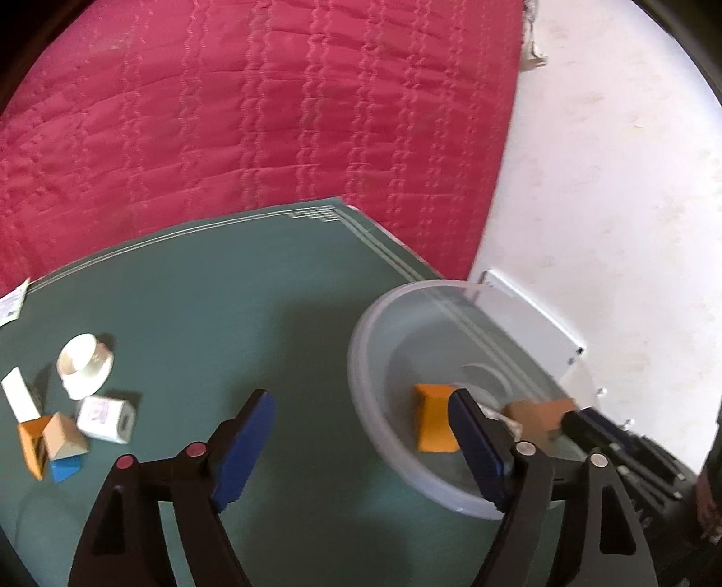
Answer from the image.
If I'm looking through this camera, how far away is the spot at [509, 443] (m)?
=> The scene depth at the spot at [509, 443] is 0.07 metres.
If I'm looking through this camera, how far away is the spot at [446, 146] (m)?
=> The scene depth at the spot at [446, 146] is 0.53 metres.
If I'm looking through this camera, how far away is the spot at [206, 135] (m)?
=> The scene depth at the spot at [206, 135] is 0.31 metres.
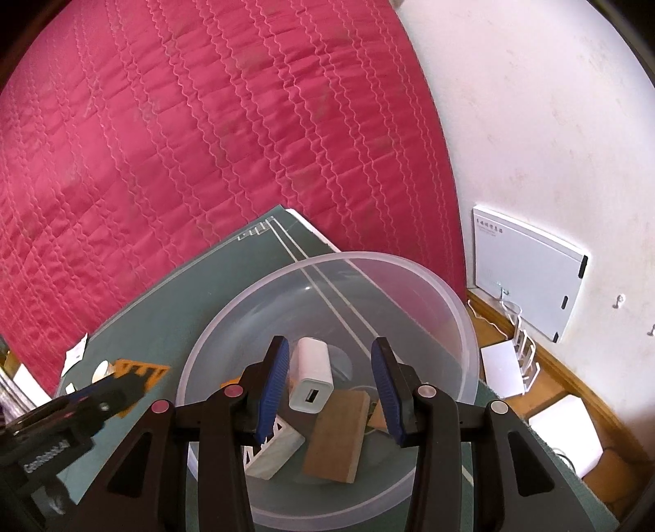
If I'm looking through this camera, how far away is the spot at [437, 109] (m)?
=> The scene depth at the spot at [437, 109] is 0.57 metres.
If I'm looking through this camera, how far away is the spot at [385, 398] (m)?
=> The scene depth at the spot at [385, 398] is 0.09 metres.
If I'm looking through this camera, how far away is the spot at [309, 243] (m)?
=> The scene depth at the spot at [309, 243] is 0.36 metres.
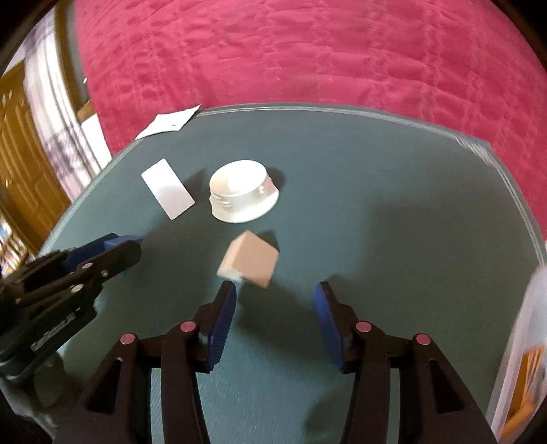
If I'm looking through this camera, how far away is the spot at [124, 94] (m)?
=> The scene depth at the spot at [124, 94] is 0.41 metres.
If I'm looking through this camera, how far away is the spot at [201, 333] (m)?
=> The scene depth at the spot at [201, 333] is 0.07 metres.
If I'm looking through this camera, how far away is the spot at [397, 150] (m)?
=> The scene depth at the spot at [397, 150] is 0.22 metres.
